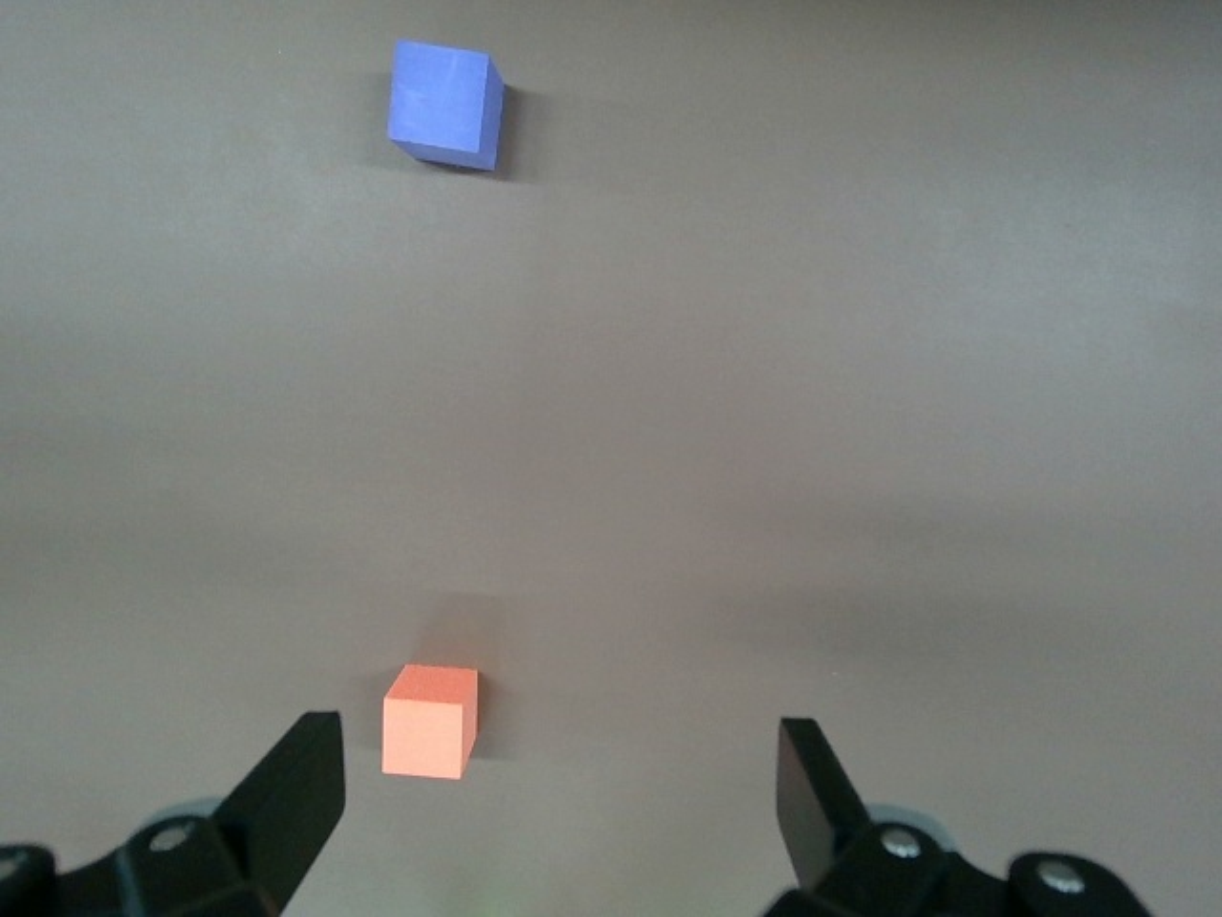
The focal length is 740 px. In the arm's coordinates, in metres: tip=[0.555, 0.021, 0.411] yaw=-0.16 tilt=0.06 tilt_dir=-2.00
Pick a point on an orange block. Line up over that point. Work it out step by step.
Orange block: at (428, 721)
Going straight down, the gripper lands at: (604, 448)
Error right in the picture ≈ -0.134 m
Error up in the picture ≈ -0.197 m
Picture right, in the arm's axes = (cos(yaw), sin(yaw)) = (cos(-0.16), sin(-0.16)) = (0.987, -0.159)
Picture up, in the arm's axes = (-sin(yaw), cos(yaw)) = (0.159, 0.987)
Move = error right * picture right + error up * picture up = -0.134 * (0.987, -0.159) + (-0.197) * (0.159, 0.987) = (-0.164, -0.173) m
Goal = tip + move = (0.555, 0.021) + (-0.164, -0.173) = (0.391, -0.152) m
Length of the move = sqrt((-0.164)^2 + (-0.173)^2) = 0.238 m
Lined up already (within 0.02 m)? 0.238 >= 0.02, so no
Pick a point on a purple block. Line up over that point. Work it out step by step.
Purple block: at (447, 104)
Going straight down, the gripper lands at: (604, 448)
Error right in the picture ≈ -0.093 m
Error up in the picture ≈ 0.232 m
Picture right, in the arm's axes = (cos(yaw), sin(yaw)) = (cos(-0.16), sin(-0.16)) = (0.987, -0.159)
Picture up, in the arm's axes = (-sin(yaw), cos(yaw)) = (0.159, 0.987)
Move = error right * picture right + error up * picture up = -0.093 * (0.987, -0.159) + 0.232 * (0.159, 0.987) = (-0.055, 0.244) m
Goal = tip + move = (0.555, 0.021) + (-0.055, 0.244) = (0.500, 0.265) m
Length of the move = sqrt((-0.055)^2 + 0.244^2) = 0.250 m
Lined up already (within 0.02 m)? 0.250 >= 0.02, so no
